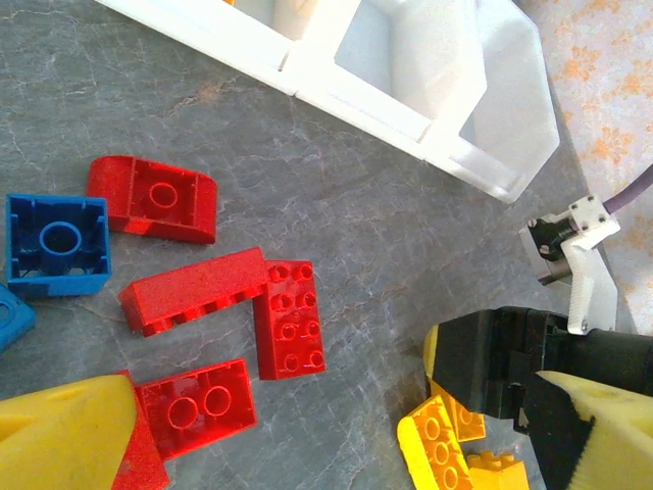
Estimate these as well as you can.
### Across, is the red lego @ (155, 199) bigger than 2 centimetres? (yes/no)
yes

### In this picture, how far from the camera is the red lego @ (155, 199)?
19.6 centimetres

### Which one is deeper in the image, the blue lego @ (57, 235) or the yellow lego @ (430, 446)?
the yellow lego

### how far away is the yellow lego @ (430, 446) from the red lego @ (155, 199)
21.7 centimetres

